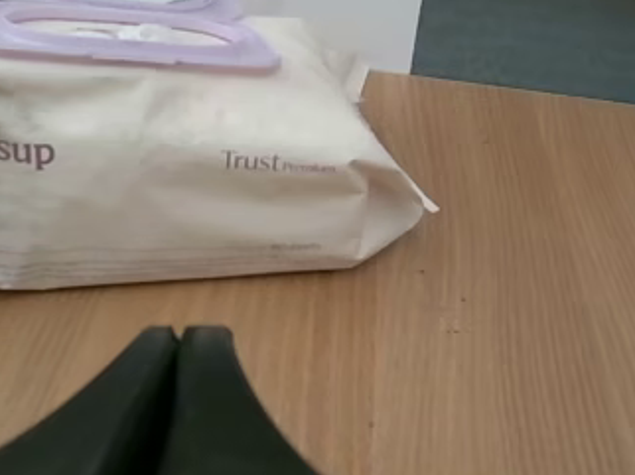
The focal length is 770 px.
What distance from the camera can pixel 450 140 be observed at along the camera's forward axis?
0.391 m

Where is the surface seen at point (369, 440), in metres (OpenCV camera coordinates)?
(0.016, 0.065, 0.255)

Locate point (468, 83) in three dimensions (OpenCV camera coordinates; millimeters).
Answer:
(86, -89, 436)

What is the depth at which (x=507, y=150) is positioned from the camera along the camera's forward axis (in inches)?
15.34

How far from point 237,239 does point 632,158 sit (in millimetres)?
224

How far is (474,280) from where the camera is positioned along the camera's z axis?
1.037 ft

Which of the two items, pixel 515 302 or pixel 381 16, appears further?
pixel 381 16

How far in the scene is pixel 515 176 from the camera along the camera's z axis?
0.374 m

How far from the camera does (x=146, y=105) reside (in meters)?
0.251

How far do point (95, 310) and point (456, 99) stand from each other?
0.235 m

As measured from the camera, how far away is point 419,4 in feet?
1.372

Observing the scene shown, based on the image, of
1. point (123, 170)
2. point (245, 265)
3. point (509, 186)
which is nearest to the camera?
point (123, 170)

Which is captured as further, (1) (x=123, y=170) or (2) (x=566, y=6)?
(2) (x=566, y=6)

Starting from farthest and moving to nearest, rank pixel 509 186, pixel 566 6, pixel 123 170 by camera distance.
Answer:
1. pixel 566 6
2. pixel 509 186
3. pixel 123 170

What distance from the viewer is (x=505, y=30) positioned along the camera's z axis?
41.9cm

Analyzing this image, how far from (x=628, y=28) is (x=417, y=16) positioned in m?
0.112

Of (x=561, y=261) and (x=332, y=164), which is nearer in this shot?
(x=332, y=164)

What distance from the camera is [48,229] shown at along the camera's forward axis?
0.261 metres

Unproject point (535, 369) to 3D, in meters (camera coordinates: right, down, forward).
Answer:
(0.077, 0.046, 0.285)

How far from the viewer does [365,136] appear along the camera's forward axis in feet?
0.910

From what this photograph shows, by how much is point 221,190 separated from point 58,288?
2.99 inches

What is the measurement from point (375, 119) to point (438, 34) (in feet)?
0.227

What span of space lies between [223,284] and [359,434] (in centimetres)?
7.9
